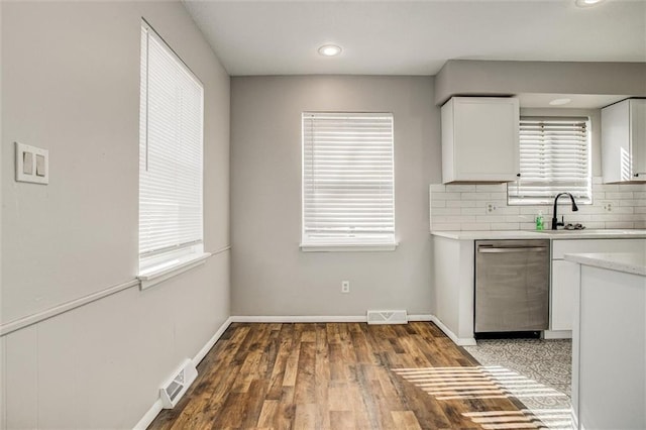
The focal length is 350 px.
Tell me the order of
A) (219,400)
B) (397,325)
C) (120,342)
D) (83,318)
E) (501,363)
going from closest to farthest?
(83,318)
(120,342)
(219,400)
(501,363)
(397,325)

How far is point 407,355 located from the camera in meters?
2.76

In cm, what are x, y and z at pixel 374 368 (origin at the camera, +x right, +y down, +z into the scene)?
(37, 110, 252)

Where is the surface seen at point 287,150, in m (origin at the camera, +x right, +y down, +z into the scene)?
(-0.37, -0.66, 3.63)

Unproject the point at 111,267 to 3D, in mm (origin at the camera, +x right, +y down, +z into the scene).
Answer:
(-926, 232, 1546)

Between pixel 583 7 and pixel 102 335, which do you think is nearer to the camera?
pixel 102 335

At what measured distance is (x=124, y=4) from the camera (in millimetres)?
1650

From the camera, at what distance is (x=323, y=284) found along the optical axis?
11.9 ft

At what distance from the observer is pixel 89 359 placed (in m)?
1.39

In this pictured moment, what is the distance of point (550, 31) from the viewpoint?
2.76 m

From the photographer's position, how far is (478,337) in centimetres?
313

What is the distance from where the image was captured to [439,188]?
3660 mm

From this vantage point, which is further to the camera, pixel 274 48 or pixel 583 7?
pixel 274 48

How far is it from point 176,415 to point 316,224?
6.95 ft

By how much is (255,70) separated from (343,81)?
2.91 feet

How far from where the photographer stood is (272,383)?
7.55 feet

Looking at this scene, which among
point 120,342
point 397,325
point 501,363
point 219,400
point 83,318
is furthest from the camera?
point 397,325

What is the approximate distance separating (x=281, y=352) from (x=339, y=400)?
84 centimetres

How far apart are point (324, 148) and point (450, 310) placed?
1.98 meters

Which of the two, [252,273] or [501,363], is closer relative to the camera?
[501,363]

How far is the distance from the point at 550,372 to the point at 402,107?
263 cm

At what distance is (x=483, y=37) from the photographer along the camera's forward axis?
2.84 metres

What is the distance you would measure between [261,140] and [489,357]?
9.23 ft
